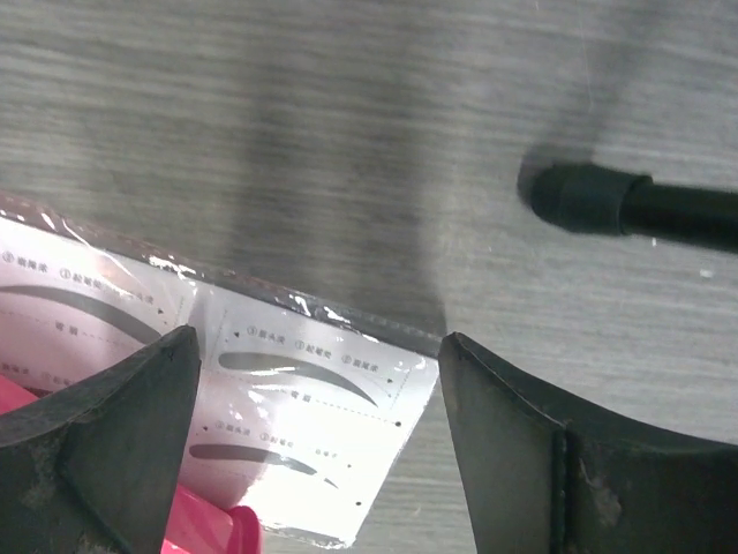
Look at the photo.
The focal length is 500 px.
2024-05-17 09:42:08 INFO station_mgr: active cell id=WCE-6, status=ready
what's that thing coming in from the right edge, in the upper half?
It's a black rod with a rounded, cap-like end.
How far is the point at (256,106) from me, looking through this camera (millimeters)? Leave out the unit.
127
how far is it the point at (690,331) to the white eyebrow card near (243,404)
Answer in millimeters. Leave out the unit.
146
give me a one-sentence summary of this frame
A gripper's two dark fingers are over a grey wood-grain surface with a plastic-wrapped sheet of eyebrow shapes, a bright pink object at the lower left and a black rod at the right.
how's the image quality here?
A bit soft and grainy, with glare on the plastic.
At what distance from the camera does the point at (366,397) appear (millimeters)? Leave out the unit.
162
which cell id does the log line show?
The cell id is WCE-6.
How much distance separates the camera from the white eyebrow card near (243,404) (millimeters)? Leave out the unit.
157
